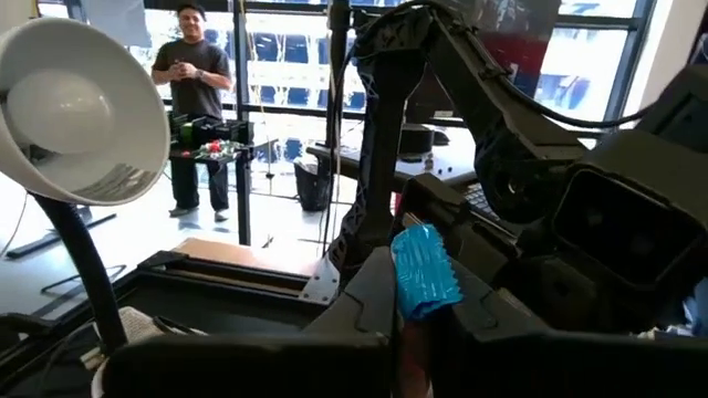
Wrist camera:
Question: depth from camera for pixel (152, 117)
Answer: 30.8 cm

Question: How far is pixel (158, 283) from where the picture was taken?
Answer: 58.9 cm

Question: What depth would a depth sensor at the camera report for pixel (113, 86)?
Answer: 27.9 cm

